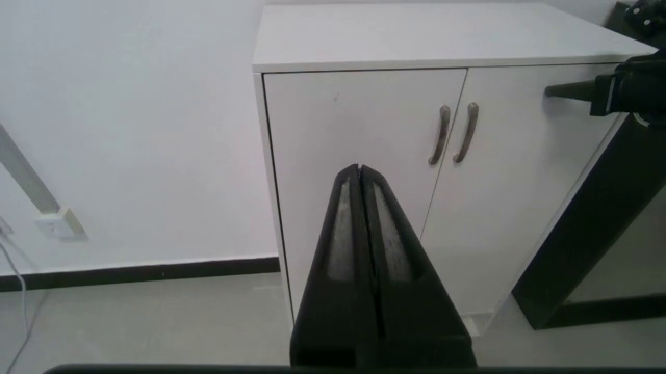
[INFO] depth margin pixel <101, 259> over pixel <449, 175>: 48.6 cm.
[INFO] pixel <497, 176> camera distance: 60.5 cm.
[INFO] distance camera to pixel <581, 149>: 58.8 cm.
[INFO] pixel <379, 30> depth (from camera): 53.6 cm.
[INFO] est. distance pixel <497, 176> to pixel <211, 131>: 63.9 cm.
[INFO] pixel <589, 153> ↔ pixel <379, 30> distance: 42.7 cm.
